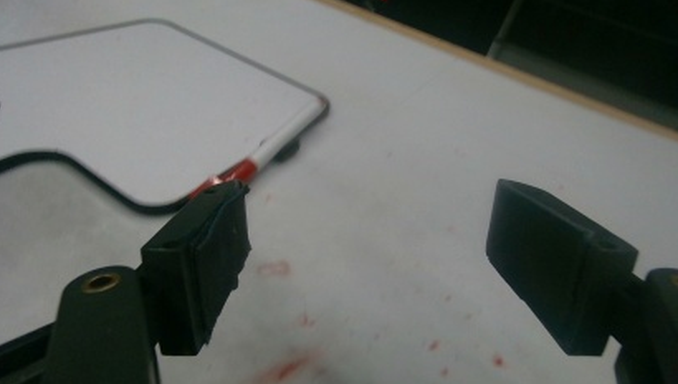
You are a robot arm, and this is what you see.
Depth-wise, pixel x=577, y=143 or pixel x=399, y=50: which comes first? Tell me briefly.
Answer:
Pixel x=577, y=143.
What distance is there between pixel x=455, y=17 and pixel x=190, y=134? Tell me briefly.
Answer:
It's about 1677 mm.
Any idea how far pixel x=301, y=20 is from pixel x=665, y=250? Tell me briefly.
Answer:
Best guess: 381 mm.
